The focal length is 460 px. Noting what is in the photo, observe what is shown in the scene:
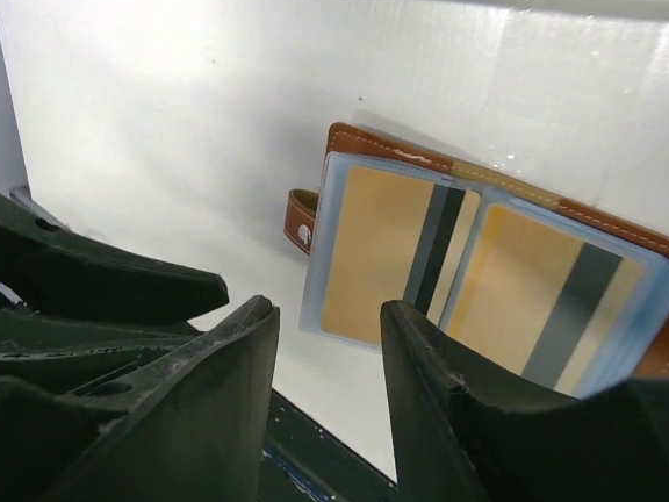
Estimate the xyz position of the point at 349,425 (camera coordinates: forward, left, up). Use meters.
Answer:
(0.279, -0.009, -0.110)

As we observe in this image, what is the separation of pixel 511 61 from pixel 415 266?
0.09 metres

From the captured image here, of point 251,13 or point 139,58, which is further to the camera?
point 139,58

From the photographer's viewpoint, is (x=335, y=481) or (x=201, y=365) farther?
(x=335, y=481)

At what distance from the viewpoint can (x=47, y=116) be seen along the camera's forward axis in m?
0.44

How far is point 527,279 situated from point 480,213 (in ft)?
0.10

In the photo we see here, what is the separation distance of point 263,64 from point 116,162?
7.70 inches

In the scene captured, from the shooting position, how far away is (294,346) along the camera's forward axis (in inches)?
11.36

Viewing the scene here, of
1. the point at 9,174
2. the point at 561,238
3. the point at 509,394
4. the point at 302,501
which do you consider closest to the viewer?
the point at 509,394

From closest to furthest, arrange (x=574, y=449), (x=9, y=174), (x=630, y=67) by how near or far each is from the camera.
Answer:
1. (x=574, y=449)
2. (x=630, y=67)
3. (x=9, y=174)

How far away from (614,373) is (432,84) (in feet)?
0.43

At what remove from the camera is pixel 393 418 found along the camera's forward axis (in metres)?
0.12

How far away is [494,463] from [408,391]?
0.155 ft

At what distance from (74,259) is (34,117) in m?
0.38

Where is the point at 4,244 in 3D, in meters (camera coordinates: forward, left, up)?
(0.165, 0.121, 0.002)

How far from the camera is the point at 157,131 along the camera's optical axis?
12.42 inches

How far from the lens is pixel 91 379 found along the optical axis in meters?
0.16

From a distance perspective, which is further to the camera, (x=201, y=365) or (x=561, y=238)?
(x=561, y=238)

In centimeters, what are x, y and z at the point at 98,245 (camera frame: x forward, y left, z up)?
(18.9, 9.9, 0.2)

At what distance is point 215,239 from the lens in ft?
1.01

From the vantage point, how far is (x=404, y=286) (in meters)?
0.20

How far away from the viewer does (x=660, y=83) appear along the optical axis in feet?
0.45

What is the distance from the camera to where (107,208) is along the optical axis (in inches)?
16.05
